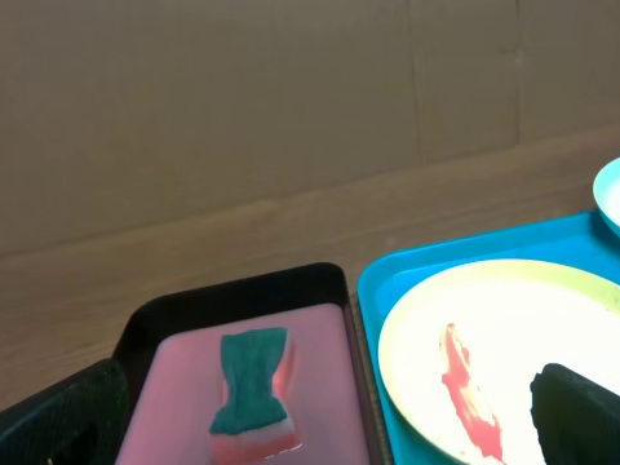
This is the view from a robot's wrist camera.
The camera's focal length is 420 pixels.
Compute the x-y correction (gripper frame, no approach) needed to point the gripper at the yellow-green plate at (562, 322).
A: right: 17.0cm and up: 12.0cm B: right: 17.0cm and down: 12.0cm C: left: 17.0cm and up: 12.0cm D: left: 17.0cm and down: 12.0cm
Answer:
B: right: 17.0cm and down: 12.0cm
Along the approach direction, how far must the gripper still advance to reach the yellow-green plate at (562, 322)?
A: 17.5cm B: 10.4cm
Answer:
A: 17.5cm
